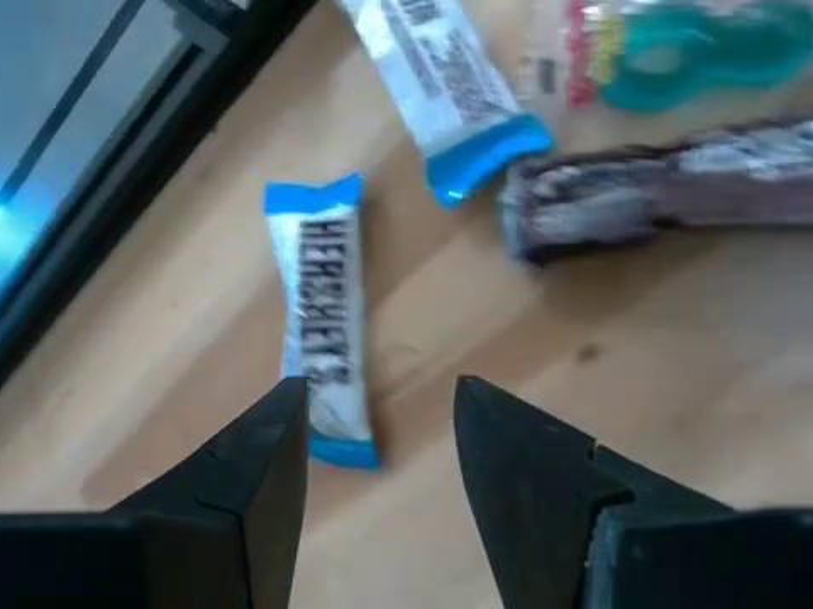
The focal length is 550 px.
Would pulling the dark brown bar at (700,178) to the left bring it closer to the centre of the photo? Yes.
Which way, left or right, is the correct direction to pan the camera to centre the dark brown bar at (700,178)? Right.
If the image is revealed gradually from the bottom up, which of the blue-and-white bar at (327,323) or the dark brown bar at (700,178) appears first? The blue-and-white bar.
